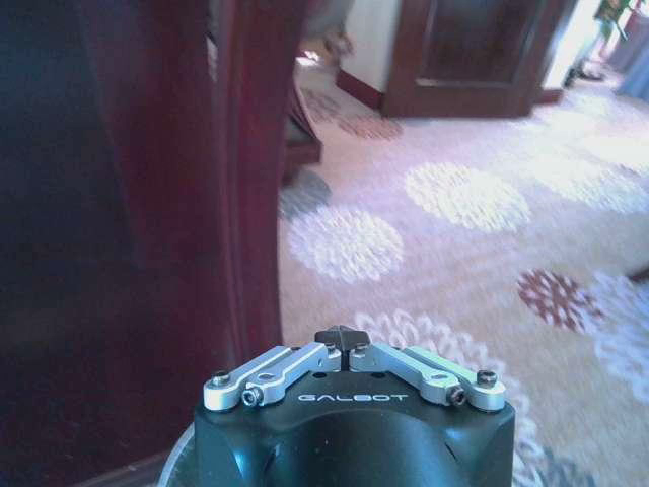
<question>Depth to the spot at pixel (18, 434), please.</question>
<answer>0.56 m</answer>
<question>Looking at this photo, what's the depth of the spot at pixel (310, 147)?</question>
<answer>1.21 m</answer>
<question>For the spot at pixel (428, 60) and the spot at pixel (569, 307), which is farther from the camera?</question>
<answer>the spot at pixel (428, 60)</answer>
<question>The spot at pixel (18, 434) from the spot at pixel (458, 56), distance?</question>
<answer>1.99 m</answer>
